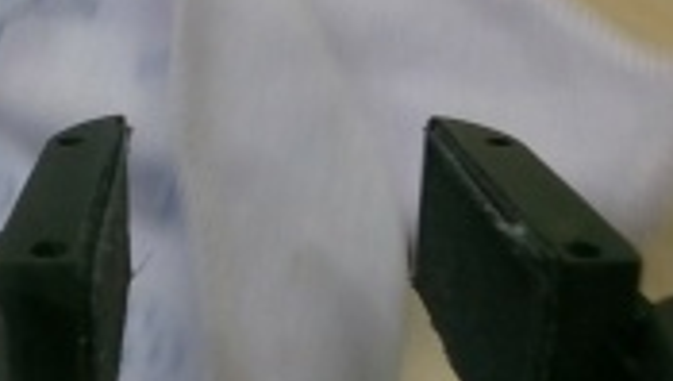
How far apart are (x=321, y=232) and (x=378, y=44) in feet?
0.18

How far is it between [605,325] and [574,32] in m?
0.13

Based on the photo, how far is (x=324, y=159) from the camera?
6.68 inches

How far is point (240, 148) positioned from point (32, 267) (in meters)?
0.10

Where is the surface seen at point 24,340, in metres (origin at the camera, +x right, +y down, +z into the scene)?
(-0.027, 0.013, 0.071)

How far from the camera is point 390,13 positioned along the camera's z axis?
19.7 centimetres

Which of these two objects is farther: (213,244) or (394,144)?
(394,144)

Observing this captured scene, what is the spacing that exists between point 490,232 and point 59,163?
4.5 cm

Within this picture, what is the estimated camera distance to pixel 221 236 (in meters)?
0.15

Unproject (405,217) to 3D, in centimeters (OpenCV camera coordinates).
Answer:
(1.3, 0.5, 17.4)

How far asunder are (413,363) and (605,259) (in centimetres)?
9.1

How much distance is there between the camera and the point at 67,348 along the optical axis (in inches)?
2.82

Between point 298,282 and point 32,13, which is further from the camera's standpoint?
point 32,13

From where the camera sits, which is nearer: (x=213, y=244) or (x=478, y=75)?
(x=213, y=244)

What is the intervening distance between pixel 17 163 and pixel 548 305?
128 millimetres

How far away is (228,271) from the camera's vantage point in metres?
0.15

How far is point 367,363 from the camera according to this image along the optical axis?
0.15 metres

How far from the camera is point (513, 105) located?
0.613 feet

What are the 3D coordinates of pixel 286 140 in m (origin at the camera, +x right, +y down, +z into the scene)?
(-0.010, -0.010, 0.169)

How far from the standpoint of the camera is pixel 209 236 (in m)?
0.15

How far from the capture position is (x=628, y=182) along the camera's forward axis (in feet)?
0.57
